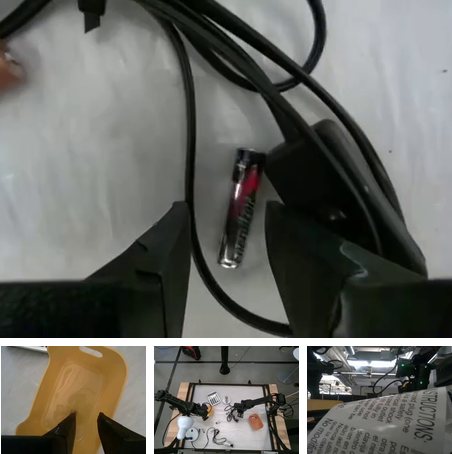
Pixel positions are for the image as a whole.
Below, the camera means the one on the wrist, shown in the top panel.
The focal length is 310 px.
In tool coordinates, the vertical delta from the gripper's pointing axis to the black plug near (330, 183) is 1.6 centimetres up.
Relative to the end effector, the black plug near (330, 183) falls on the right.
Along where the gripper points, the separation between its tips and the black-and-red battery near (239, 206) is 1.0 centimetres.
